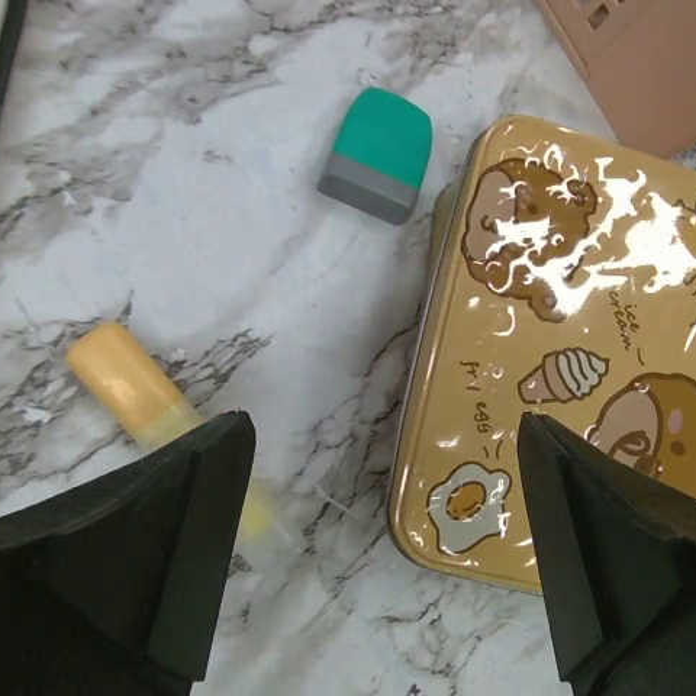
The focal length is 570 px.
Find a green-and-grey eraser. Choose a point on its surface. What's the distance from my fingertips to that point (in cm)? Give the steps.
Where the fingertips would meet: at (383, 427), depth ≈ 14.9 cm
Green-and-grey eraser: at (376, 152), depth ≈ 25.0 cm
Ahead = object depth − fingertip depth = 25.0 − 14.9 = 10.1 cm
Right of the fingertips ≈ -0.8 cm
Down from the fingertips ≈ -10.8 cm
Distance = √(ahead² + right² + down²) = √(10.1² + (-0.8)² + (-10.8)²) = 14.8 cm
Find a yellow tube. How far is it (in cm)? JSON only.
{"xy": [122, 377], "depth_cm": 20.9}
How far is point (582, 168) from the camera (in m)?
0.231
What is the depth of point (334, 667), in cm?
24.1
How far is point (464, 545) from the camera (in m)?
0.205
